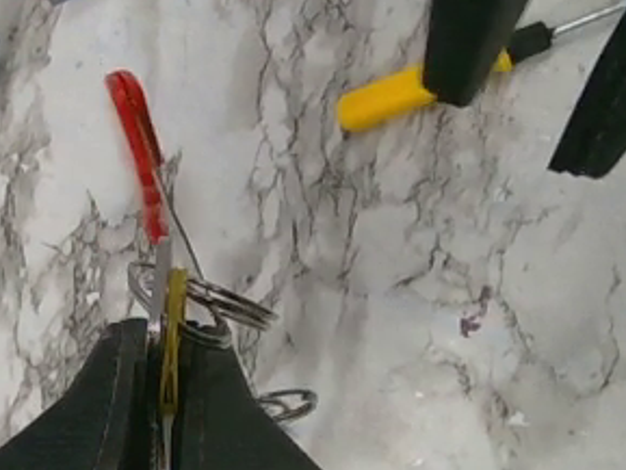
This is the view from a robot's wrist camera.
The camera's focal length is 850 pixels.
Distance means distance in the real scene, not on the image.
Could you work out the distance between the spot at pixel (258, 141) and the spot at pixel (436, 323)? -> About 5.0 inches apart.
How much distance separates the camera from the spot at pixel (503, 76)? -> I'd say 15.9 inches.
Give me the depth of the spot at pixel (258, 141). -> About 17.1 inches from the camera.
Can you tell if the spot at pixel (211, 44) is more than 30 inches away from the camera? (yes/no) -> no
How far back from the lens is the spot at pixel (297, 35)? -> The camera is 17.0 inches from the spot at pixel (297, 35).
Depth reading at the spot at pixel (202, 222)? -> Roughly 17.2 inches from the viewpoint.
